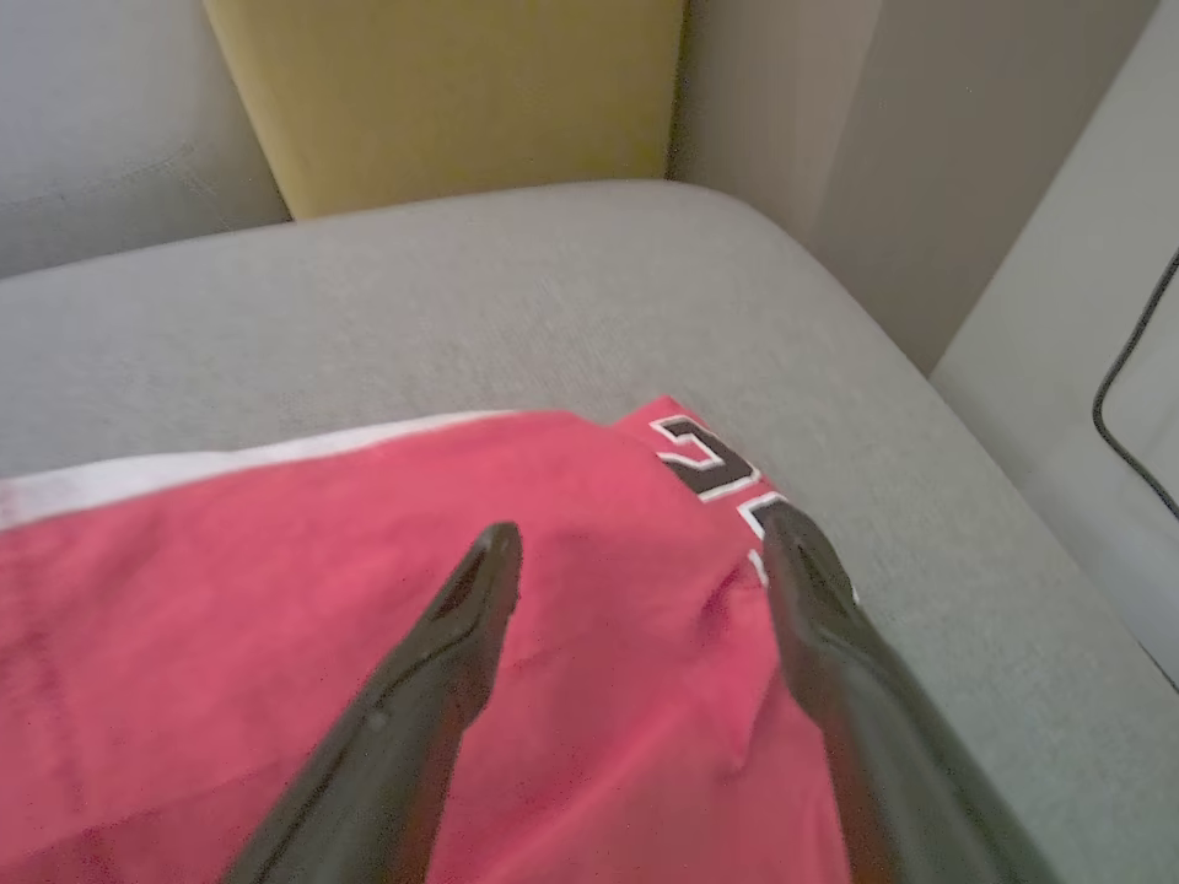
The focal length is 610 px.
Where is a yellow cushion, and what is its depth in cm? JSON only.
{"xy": [420, 100], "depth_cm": 38.6}
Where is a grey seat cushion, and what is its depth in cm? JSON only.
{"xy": [585, 296], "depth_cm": 31.0}
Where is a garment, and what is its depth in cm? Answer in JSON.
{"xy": [93, 667], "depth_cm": 17.5}
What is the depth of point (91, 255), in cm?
41.4
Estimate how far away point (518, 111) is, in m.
0.414
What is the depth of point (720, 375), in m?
0.277
